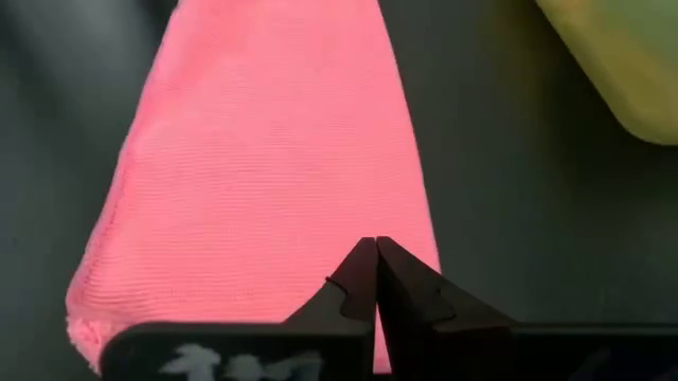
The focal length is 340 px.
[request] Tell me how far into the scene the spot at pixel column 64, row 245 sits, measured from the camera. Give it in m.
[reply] About 0.164 m.
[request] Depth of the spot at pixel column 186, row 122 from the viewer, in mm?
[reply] About 192 mm.
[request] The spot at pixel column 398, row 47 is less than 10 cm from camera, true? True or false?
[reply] False.
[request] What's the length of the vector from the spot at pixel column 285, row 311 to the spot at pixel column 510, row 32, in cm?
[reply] About 23.3 cm.
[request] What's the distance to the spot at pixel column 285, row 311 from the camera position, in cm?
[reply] About 14.6 cm.
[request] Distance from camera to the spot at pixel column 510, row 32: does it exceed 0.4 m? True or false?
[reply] False.
